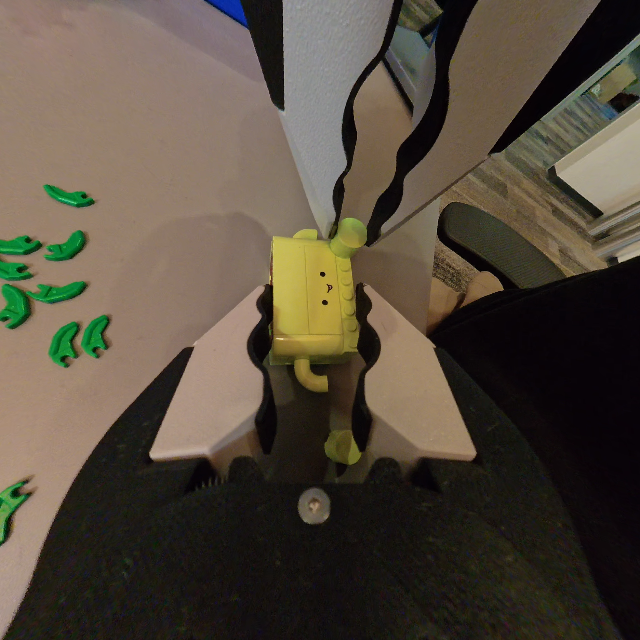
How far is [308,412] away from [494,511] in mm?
106

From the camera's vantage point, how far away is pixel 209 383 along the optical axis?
0.262 ft

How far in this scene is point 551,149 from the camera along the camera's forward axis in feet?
8.682

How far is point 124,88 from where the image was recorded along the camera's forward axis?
172 mm

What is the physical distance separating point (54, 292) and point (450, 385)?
0.162 metres

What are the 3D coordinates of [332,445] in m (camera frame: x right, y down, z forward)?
(0.006, 0.064, 0.141)

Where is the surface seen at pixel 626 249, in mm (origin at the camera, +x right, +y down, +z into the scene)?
(2352, -544, 2120)

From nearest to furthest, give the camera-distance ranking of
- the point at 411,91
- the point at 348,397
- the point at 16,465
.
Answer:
the point at 16,465 → the point at 348,397 → the point at 411,91

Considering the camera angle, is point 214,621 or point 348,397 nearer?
point 214,621

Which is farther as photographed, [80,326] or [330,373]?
[330,373]

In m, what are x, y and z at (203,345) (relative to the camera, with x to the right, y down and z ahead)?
(-0.040, 0.009, 0.094)

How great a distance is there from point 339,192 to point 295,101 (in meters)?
0.037

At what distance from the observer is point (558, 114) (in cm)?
316.7

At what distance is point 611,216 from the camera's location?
223.9 centimetres

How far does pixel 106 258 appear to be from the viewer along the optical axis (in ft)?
0.443

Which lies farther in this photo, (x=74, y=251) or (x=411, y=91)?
(x=411, y=91)

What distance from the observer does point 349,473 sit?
0.148 m

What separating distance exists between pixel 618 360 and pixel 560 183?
3275 mm

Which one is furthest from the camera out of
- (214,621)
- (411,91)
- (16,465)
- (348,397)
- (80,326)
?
(411,91)

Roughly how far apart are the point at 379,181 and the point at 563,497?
9.71 inches

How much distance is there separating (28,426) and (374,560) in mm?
134

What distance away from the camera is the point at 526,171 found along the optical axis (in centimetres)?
220.1

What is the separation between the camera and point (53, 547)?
4.8cm
